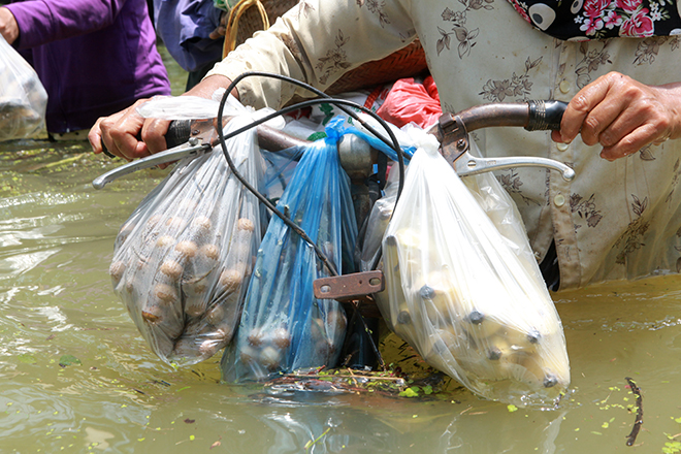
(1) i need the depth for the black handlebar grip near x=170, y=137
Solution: 102.9 centimeters
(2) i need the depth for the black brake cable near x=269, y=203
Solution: 96.0 centimeters
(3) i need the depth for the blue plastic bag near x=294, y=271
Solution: 95.8 centimeters
